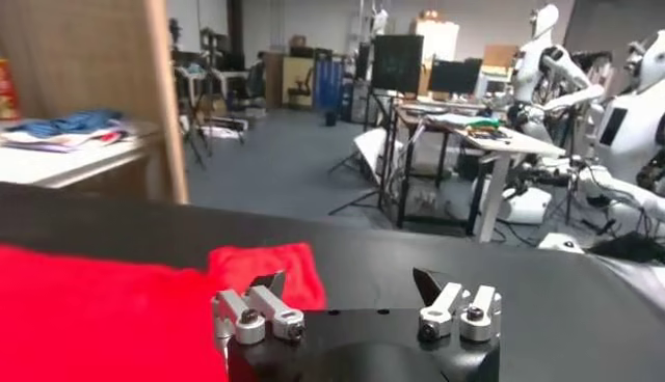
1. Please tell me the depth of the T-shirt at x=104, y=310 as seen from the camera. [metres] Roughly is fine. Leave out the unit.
0.37
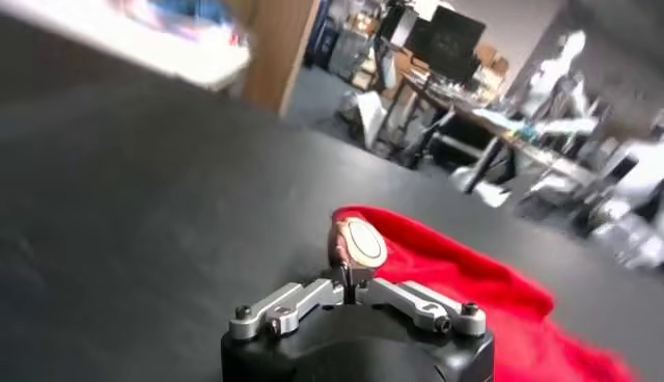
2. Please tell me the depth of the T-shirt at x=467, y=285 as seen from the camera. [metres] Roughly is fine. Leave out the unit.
0.30
